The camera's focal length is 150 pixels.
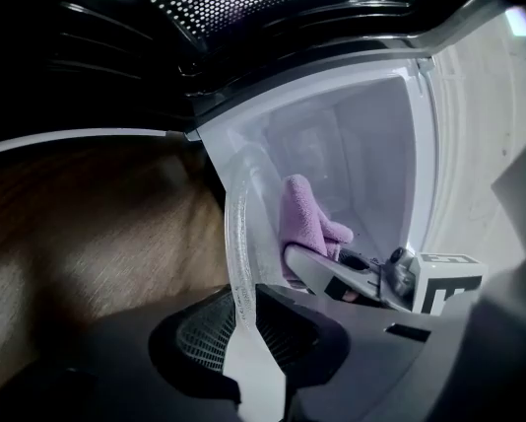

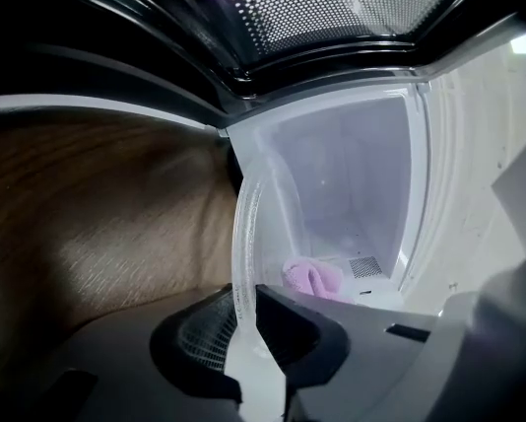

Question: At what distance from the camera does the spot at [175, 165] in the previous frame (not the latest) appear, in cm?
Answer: approximately 12.4 cm

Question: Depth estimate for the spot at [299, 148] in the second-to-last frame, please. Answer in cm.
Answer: approximately 37.3 cm

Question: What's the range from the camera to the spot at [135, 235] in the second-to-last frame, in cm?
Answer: approximately 7.6 cm

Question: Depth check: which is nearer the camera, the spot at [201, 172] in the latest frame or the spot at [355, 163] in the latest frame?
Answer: the spot at [201, 172] in the latest frame

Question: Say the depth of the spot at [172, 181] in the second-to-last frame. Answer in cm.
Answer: approximately 11.7 cm

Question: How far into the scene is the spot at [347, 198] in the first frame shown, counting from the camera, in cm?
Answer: approximately 39.9 cm

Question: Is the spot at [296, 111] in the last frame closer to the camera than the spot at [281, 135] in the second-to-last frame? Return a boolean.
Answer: true

